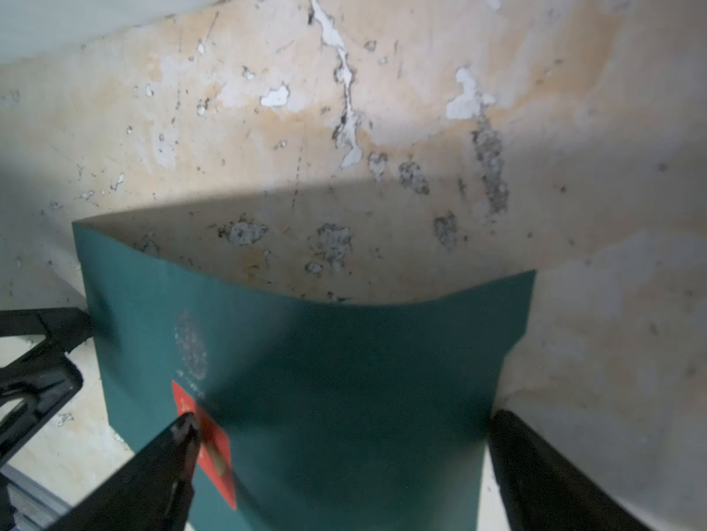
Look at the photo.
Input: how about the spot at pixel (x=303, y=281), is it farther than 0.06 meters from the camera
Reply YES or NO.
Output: YES
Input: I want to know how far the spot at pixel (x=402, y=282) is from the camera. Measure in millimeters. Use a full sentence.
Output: The spot at pixel (x=402, y=282) lies at roughly 98 millimeters from the camera.
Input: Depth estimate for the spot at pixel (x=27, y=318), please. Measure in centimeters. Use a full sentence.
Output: From the lens, the spot at pixel (x=27, y=318) is about 12.9 centimeters away.
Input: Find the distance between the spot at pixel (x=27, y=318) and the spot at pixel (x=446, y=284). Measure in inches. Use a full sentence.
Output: A string stretched from the spot at pixel (x=27, y=318) to the spot at pixel (x=446, y=284) would measure 7.3 inches.
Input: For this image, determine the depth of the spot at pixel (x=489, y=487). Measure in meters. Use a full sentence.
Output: The distance from the camera to the spot at pixel (x=489, y=487) is 0.107 meters.
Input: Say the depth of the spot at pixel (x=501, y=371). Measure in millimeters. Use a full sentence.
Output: The range from the camera to the spot at pixel (x=501, y=371) is 96 millimeters.
